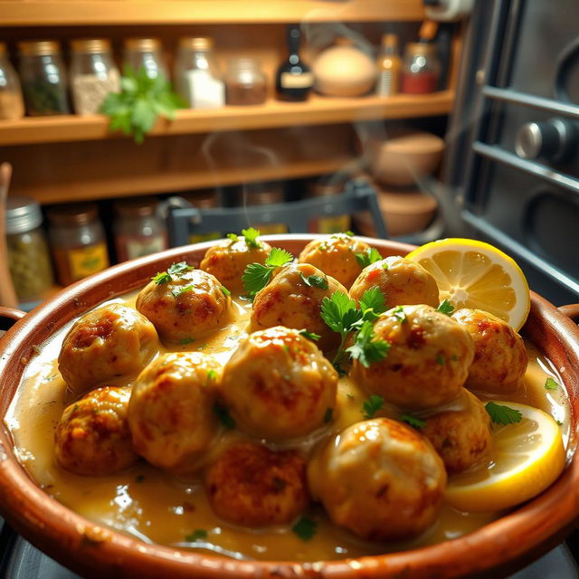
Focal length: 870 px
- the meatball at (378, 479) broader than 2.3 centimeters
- yep
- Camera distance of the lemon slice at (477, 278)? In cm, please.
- 35.5 centimeters
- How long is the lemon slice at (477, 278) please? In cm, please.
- 5.1 centimeters
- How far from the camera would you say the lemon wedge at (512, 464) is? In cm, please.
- 29.5 centimeters
